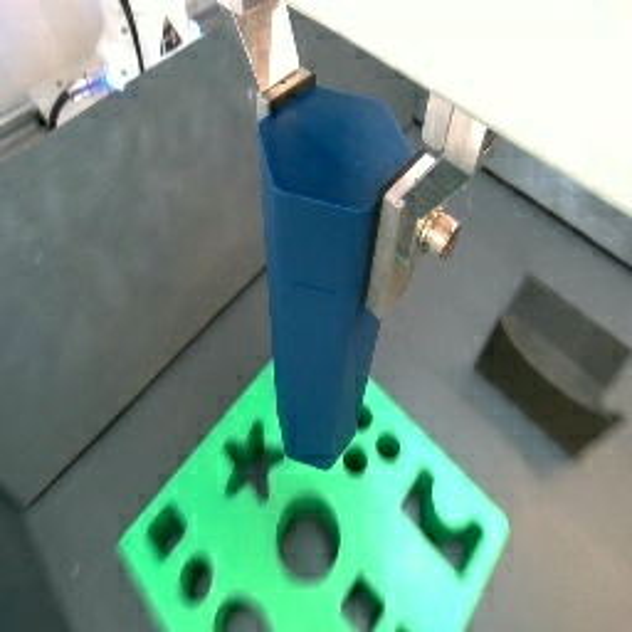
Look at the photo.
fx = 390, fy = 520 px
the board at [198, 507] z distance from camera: 13 inches
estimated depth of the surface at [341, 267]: 5 inches
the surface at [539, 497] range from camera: 15 inches
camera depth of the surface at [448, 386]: 17 inches
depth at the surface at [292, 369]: 7 inches
